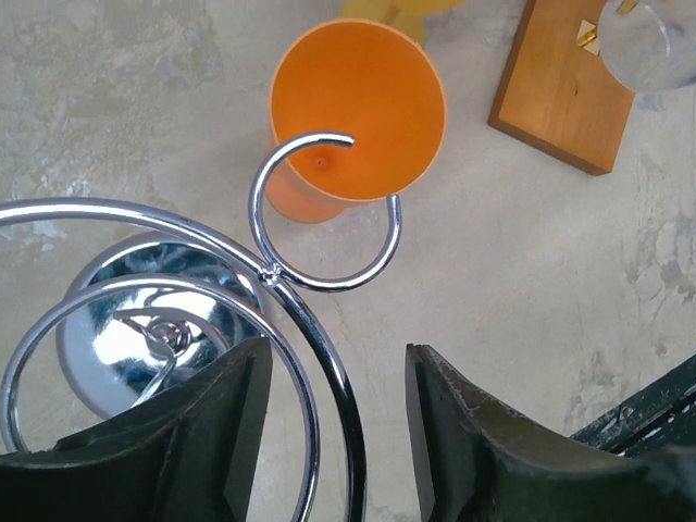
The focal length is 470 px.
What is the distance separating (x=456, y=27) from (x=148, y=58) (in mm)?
251

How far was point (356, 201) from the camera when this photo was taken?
0.688ft

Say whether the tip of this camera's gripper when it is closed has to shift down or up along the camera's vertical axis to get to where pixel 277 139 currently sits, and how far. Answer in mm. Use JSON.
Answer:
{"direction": "up", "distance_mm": 79}

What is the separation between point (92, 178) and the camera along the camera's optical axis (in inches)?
13.35

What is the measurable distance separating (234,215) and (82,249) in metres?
0.109

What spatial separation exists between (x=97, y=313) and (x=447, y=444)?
304 mm

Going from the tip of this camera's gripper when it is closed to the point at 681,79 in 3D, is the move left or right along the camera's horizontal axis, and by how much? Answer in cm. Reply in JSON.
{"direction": "right", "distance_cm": 16.7}

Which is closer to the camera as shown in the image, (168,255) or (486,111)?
(168,255)

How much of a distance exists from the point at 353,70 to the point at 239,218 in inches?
6.40

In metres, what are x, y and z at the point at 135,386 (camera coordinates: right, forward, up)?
(-0.146, 0.322, -0.086)

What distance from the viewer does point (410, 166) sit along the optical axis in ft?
0.751

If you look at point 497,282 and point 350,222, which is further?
point 497,282

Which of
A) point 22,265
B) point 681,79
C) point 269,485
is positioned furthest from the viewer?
point 269,485

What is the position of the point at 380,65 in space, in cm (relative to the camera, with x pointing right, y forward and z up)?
(1.6, 23.3, 9.7)

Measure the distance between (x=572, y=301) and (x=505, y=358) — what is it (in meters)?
0.084

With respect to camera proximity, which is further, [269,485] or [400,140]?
[269,485]

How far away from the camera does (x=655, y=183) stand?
0.443 m

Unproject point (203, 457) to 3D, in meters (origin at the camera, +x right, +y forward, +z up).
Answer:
(-0.025, 0.082, -0.035)

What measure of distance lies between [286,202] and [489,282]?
189 millimetres

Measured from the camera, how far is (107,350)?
0.318 m

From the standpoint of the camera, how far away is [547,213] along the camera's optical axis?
0.417 metres

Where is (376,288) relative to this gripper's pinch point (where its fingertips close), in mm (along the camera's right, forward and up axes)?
(28, 234, 3)

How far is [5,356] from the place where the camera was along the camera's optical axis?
0.326 m

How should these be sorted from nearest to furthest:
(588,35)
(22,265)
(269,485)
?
(22,265)
(269,485)
(588,35)

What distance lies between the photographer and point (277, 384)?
0.365 metres

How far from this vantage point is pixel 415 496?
389mm

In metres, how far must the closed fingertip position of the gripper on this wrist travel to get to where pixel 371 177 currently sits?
0.124
